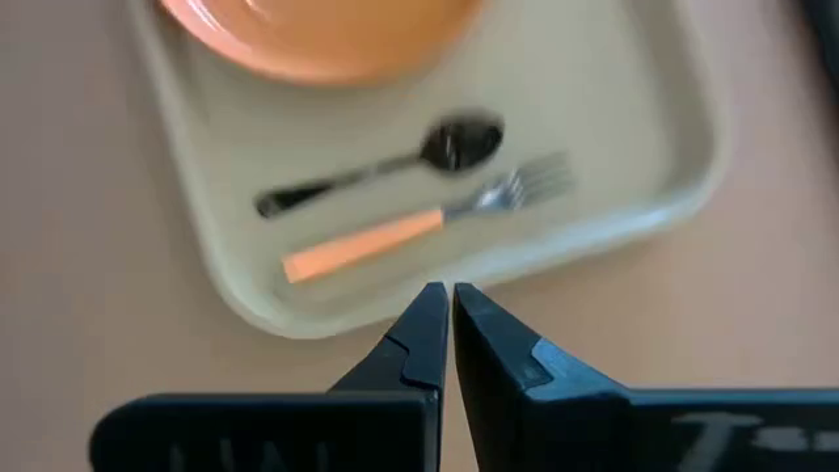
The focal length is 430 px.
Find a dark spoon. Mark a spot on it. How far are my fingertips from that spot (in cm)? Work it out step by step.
Where the fingertips would meet: at (459, 305), depth ≈ 10.9 cm
Dark spoon: at (464, 138), depth ≈ 29.8 cm
Ahead = object depth - fingertip depth = 29.8 - 10.9 = 18.9 cm
Right of the fingertips ≈ 2.2 cm
Down from the fingertips ≈ -8.5 cm
Distance = √(ahead² + right² + down²) = √(18.9² + 2.2² + (-8.5)²) = 20.8 cm
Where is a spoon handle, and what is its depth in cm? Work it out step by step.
Pixel: (283, 198)
Edge pixels: (258, 208), (395, 157)
Size in pixels = √((395 - 258)² + (208 - 157)²) = 146 px
True size ≈ 10.2 cm
Distance from the camera = focal length · true size / size in pixels = 430 · 10.2 / 146 = 30.0 cm
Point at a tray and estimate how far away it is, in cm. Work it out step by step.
Pixel: (581, 66)
Edge pixels: (179, 169), (722, 167)
Size in pixels = √((722 - 179)² + (169 - 167)²) = 543 px
True size ≈ 38.0 cm
Distance from the camera = focal length · true size / size in pixels = 430 · 38.0 / 543 = 30.1 cm
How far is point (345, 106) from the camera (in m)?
0.298
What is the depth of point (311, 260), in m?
0.284
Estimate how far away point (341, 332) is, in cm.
29.0
